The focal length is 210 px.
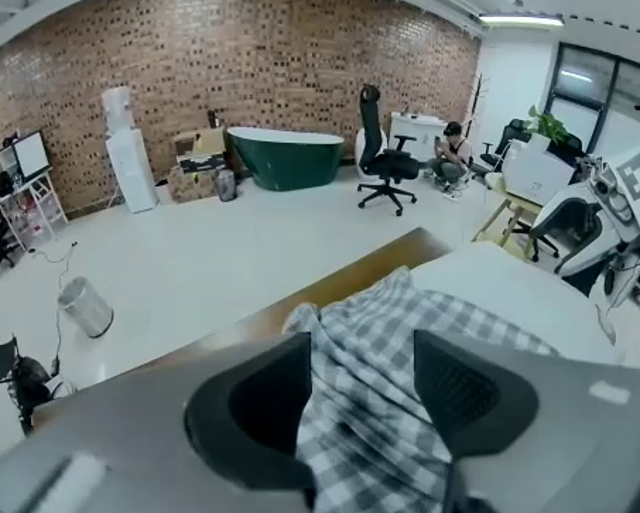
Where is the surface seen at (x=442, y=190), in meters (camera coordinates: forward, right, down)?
(2.592, 1.711, -0.924)

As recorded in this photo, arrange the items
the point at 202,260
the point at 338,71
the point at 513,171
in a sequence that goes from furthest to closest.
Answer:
the point at 338,71 > the point at 202,260 > the point at 513,171

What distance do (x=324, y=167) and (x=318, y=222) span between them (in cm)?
87.0

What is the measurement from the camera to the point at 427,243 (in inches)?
21.34

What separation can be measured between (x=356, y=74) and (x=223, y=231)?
8.782 ft

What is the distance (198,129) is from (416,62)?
338.2cm

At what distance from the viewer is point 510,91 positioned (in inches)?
88.02

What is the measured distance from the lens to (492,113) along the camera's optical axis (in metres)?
2.695

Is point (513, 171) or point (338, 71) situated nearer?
point (513, 171)

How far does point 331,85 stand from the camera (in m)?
2.350

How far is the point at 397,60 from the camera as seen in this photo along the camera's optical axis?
232.0 centimetres

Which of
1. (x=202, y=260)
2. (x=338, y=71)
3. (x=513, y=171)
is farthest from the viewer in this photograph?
(x=338, y=71)

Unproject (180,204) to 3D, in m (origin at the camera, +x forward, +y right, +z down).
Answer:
(2.247, -1.601, -0.548)

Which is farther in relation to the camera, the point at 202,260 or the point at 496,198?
the point at 496,198

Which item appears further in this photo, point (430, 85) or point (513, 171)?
point (430, 85)

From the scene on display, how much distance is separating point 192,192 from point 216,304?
1571mm

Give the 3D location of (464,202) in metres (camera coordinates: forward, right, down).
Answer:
(2.334, 1.865, -0.682)

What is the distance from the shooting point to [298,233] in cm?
183.2

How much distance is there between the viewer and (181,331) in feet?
3.861

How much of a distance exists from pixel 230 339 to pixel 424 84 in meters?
4.284

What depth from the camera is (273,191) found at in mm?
2427

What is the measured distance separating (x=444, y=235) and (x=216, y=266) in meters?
1.968

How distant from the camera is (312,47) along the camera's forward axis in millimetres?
1963
